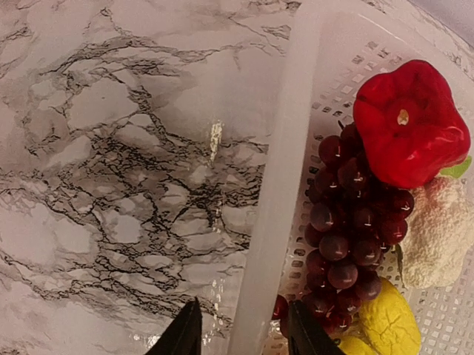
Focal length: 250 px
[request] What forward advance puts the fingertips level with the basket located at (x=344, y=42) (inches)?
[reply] 3.2
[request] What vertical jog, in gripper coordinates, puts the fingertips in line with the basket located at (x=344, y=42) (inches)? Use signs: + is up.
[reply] 4.3
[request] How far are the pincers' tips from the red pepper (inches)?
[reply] 4.7
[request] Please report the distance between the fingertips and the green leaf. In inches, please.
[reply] 6.9
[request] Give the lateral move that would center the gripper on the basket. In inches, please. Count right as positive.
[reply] 2.3
